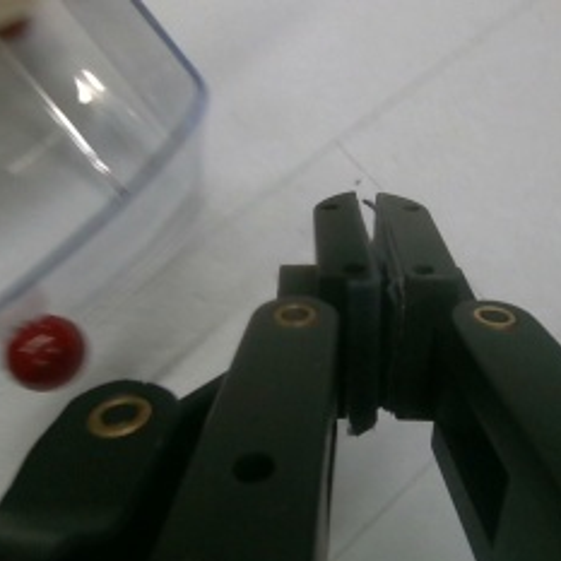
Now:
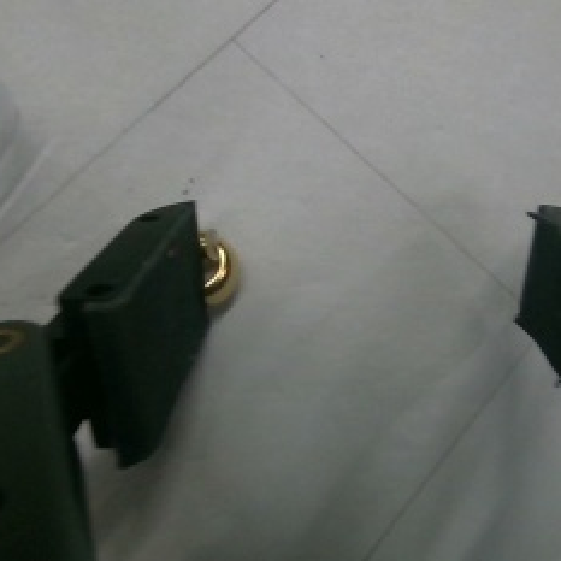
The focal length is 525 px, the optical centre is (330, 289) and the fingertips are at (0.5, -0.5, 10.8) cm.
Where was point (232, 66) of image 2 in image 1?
[334, 159]
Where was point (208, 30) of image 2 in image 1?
[320, 134]
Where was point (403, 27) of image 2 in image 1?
[452, 143]
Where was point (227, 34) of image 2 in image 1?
[332, 138]
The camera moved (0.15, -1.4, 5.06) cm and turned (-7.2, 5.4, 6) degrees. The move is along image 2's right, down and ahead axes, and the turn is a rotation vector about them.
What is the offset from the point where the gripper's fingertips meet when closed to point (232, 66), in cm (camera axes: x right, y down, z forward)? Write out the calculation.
Match in image 1: (334, 159)
Lens distortion: small
With the camera's turn undone = (334, 159) rotated by (7.2, -5.4, -6) degrees = (266, 89)
Parallax in x = 266 - 232 = 34 px
Pixels from centre = 266 - 330 = -64 px
Depth = (focal length × move right - pixels from centre × move ahead) / parallax = (525 × 0.15 - (-64) × 5.06) / 34 = (78.75 - (-323.84)) / 34 = 402.59 / 34 = 11.8 cm
Right of the camera = (x - centre x) × depth / focal length = (232 - 330) × 11.8 / 525 = -2.2 cm
Down from the camera = (y - centre y) × depth / focal length = (66 - 289) × 11.8 / 525 = -5.0 cm
From the fingertips = (right, down, depth) - fingertips = (-2.2, -5.0, 11.8) - (0.5, -0.5, 10.8) = (-2.7, -4.5, 1.0) cm
Between the fingers? no
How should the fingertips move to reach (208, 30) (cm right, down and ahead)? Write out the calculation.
Match in image 1: (320, 134)
Lens distortion: small
With the camera's turn undone = (320, 134) rotated by (7.2, -5.4, -6) degrees = (248, 62)
Parallax in x = 248 - 208 = 40 px
Pixels from centre = 248 - 330 = -82 px
Depth = (focal length × move right - pixels from centre × move ahead) / parallax = (525 × 0.15 - (-82) × 5.06) / 40 = (78.75 - (-414.92)) / 40 = 493.67 / 40 = 12.3 cm
Right of the camera = (x - centre x) × depth / focal length = (208 - 330) × 12.3 / 525 = -2.9 cm
Down from the camera = (y - centre y) × depth / focal length = (30 - 289) × 12.3 / 525 = -6.1 cm
From the fingertips = (right, down, depth) - fingertips = (-2.9, -6.1, 12.3) - (0.5, -0.5, 10.8) = (-3.4, -5.6, 1.5) cm
Between the fingers? no
